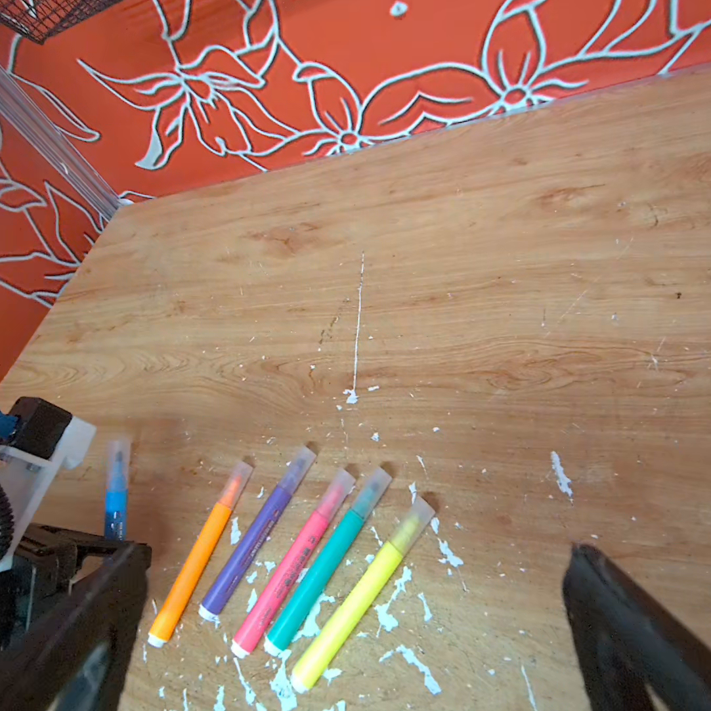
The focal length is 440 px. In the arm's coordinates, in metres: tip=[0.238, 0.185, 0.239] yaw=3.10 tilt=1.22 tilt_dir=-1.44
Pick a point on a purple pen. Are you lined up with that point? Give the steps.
Purple pen: pixel (219, 594)
Going straight down, the gripper lands at: (511, 665)
Error right in the image ≈ -0.198 m
Error up in the image ≈ 0.046 m
Image right, in the arm's axes = (cos(yaw), sin(yaw)) = (cos(3.10), sin(3.10)) = (-0.999, 0.042)
Image up, in the arm's axes = (-sin(yaw), cos(yaw)) = (-0.042, -0.999)
Move = error right × image right + error up × image up = -0.198 × (-0.999, 0.042) + 0.046 × (-0.042, -0.999) = (0.196, -0.054) m
Goal = tip + move = (0.238, 0.185) + (0.196, -0.054) = (0.434, 0.131) m
Length of the move = √(0.196² + (-0.054)²) = 0.203 m
Lined up (within 0.02 m)? 0.203 ≥ 0.02, so no
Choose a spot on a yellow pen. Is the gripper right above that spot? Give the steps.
Yellow pen: pixel (311, 665)
Going straight down, the gripper lands at: (511, 665)
Error right in the image ≈ -0.119 m
Error up in the image ≈ 0.003 m
Image right, in the arm's axes = (cos(yaw), sin(yaw)) = (cos(3.10), sin(3.10)) = (-0.999, 0.042)
Image up, in the arm's axes = (-sin(yaw), cos(yaw)) = (-0.042, -0.999)
Move = error right × image right + error up × image up = -0.119 × (-0.999, 0.042) + 0.003 × (-0.042, -0.999) = (0.119, -0.008) m
Goal = tip + move = (0.238, 0.185) + (0.119, -0.008) = (0.357, 0.177) m
Length of the move = √(0.119² + (-0.008)²) = 0.119 m
Lined up (within 0.02 m)? 0.119 ≥ 0.02, so no
